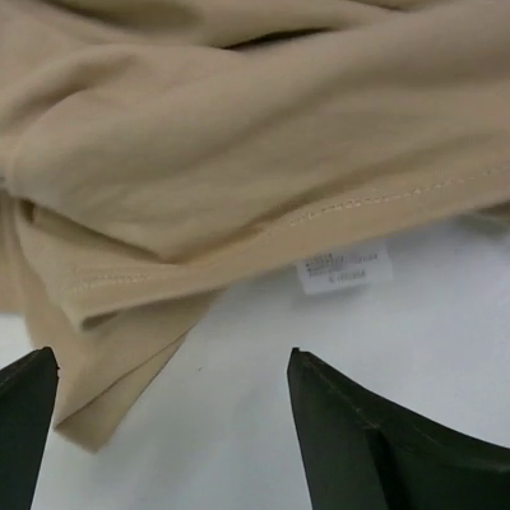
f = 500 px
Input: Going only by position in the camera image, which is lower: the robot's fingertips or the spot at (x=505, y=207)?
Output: the robot's fingertips
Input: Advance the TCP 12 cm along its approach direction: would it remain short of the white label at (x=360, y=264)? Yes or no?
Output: no
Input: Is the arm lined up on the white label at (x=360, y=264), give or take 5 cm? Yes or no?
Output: no
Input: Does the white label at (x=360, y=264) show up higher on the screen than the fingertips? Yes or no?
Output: yes
